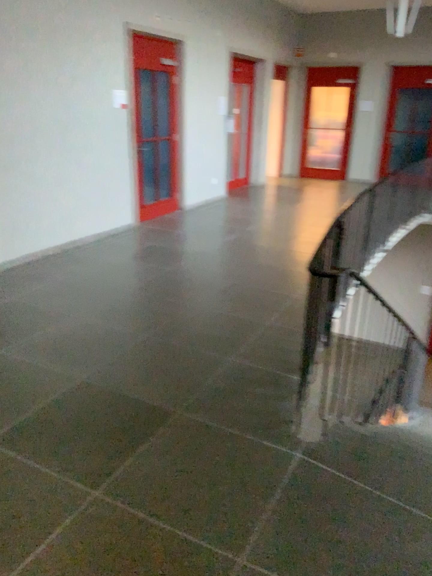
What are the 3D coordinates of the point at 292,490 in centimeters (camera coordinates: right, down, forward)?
(34, 92, 213)

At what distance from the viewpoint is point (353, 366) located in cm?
308

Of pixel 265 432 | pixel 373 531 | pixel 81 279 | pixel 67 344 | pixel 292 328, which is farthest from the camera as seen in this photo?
pixel 81 279

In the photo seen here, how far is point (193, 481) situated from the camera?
2162mm

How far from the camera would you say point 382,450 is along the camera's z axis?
2424mm

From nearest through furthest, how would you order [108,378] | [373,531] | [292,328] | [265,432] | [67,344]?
[373,531], [265,432], [108,378], [67,344], [292,328]

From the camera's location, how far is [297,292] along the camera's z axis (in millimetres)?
4371

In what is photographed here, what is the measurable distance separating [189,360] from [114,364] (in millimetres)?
484

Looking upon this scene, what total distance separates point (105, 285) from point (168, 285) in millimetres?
570

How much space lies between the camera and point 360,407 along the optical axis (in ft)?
9.34

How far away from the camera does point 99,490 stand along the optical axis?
6.88 feet

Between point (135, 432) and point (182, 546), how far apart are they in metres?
0.74

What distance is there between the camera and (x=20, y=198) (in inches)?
185

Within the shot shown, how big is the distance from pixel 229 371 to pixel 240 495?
1.05m

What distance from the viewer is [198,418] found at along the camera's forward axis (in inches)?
103

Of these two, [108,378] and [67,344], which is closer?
[108,378]

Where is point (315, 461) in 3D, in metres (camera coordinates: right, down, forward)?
(0.48, 0.86, 2.31)

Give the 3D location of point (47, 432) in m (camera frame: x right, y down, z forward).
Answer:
(-0.86, 0.77, 2.46)

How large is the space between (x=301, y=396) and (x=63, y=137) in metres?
3.71

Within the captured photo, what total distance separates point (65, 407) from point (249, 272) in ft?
8.50

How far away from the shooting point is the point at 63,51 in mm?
4754

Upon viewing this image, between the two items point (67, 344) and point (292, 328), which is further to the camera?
point (292, 328)
